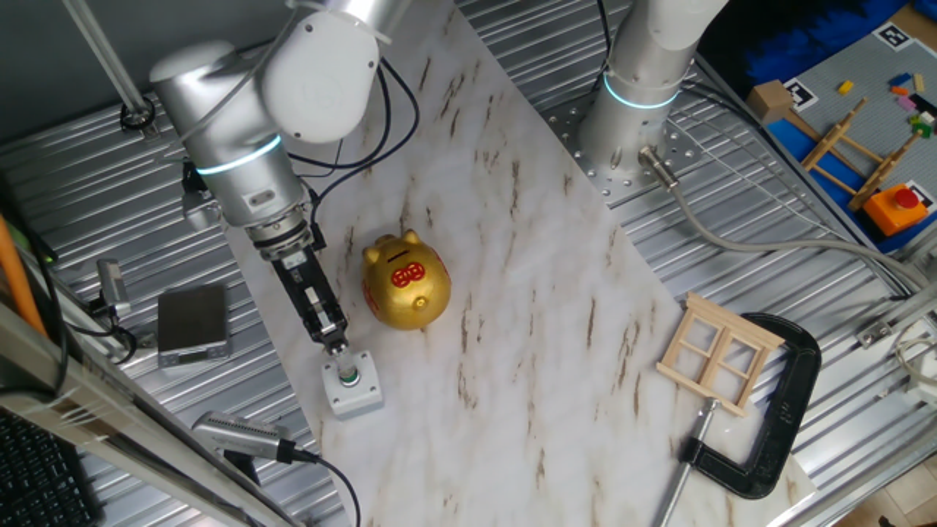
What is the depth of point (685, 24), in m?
0.923
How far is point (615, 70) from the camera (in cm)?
105.3
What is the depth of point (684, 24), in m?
0.923
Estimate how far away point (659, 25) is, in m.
0.925
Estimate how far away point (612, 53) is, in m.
1.050
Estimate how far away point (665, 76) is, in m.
1.018
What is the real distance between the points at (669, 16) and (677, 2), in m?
0.026
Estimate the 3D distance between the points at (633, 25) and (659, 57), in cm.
6.0
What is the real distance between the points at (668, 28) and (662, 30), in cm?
0.8
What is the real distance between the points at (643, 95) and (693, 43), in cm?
11.1
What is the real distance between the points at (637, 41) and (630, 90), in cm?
9.1
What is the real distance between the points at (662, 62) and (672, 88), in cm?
7.7
